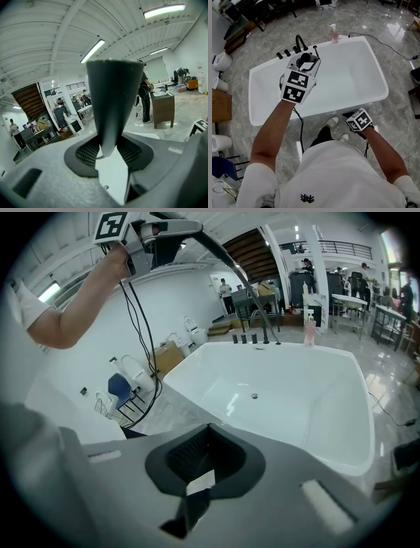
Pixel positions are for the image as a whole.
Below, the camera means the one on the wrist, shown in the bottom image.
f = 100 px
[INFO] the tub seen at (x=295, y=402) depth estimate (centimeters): 69.8
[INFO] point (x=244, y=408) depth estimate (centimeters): 90.0
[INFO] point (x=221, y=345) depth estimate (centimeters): 105.9
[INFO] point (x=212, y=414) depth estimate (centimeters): 46.9
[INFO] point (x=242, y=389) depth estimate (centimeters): 105.8
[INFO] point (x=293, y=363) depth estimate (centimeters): 63.5
